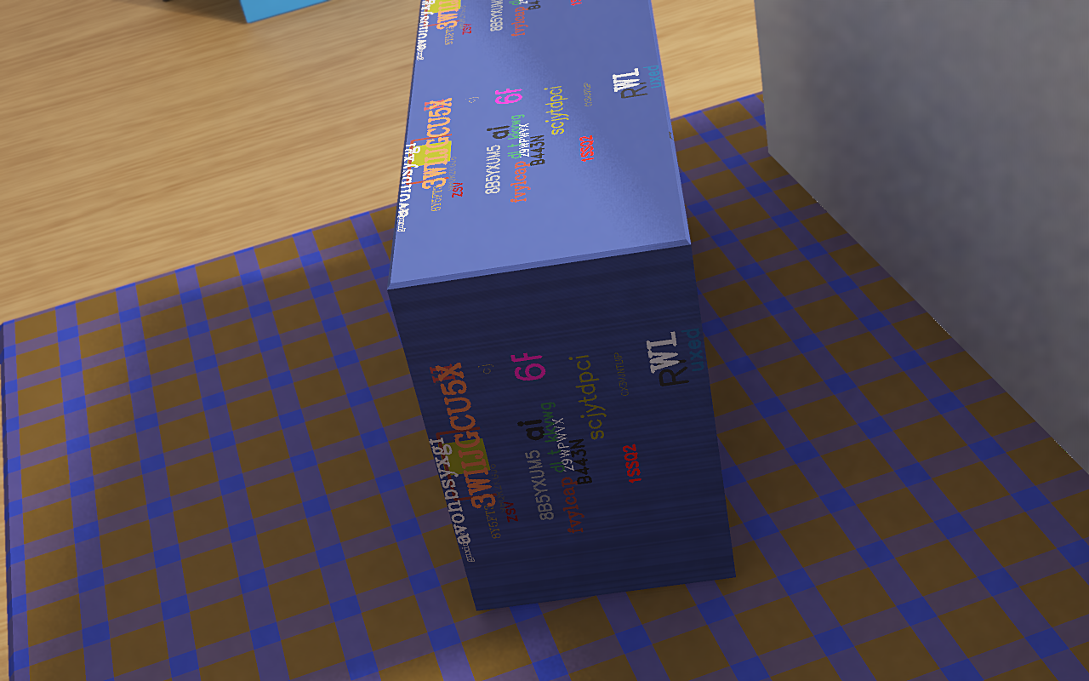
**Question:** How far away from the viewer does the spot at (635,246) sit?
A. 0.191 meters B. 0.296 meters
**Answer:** B

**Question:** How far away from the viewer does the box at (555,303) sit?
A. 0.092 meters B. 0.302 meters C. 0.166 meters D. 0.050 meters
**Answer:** B

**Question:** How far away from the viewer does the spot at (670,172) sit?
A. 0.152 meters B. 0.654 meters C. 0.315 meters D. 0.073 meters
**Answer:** C

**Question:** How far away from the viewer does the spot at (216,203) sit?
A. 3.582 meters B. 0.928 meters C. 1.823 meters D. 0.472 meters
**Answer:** C

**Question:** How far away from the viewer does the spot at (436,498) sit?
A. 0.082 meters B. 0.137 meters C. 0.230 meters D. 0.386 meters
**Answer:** D

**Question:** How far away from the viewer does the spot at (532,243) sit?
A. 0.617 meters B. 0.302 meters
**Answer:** B

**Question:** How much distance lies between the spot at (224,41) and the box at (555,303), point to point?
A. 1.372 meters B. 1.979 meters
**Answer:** B

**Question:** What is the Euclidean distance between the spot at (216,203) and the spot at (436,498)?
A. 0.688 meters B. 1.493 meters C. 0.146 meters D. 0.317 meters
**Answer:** B

